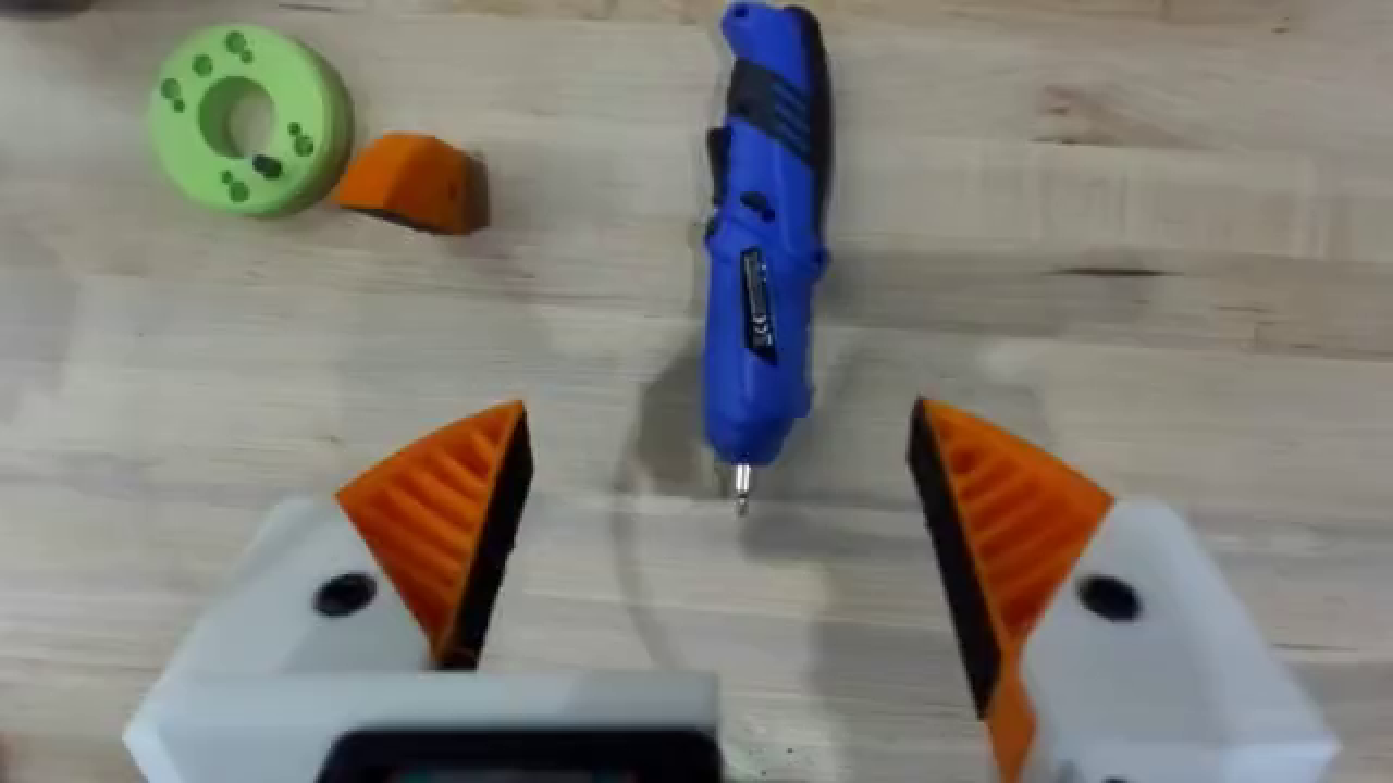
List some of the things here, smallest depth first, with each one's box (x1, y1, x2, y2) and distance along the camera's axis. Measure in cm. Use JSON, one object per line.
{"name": "orange plastic part", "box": [333, 133, 488, 235], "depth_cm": 33.6}
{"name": "blue electric screwdriver", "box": [703, 2, 834, 513], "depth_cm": 34.1}
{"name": "green plastic ring", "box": [148, 24, 353, 215], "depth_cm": 37.2}

